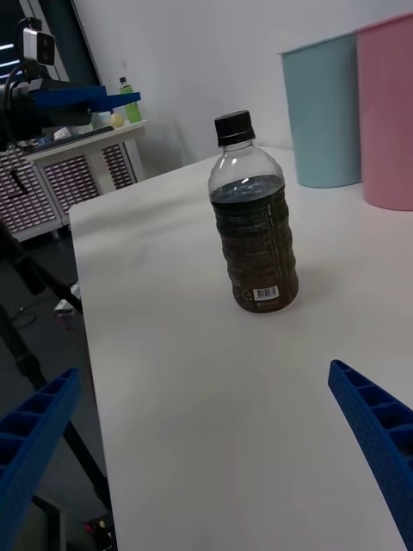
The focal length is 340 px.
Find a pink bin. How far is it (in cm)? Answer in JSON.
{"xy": [383, 58], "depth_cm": 38.2}
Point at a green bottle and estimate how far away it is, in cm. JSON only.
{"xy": [132, 112], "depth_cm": 166.3}
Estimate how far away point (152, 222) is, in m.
0.667
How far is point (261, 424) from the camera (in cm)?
23.5
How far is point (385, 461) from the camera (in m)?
0.092
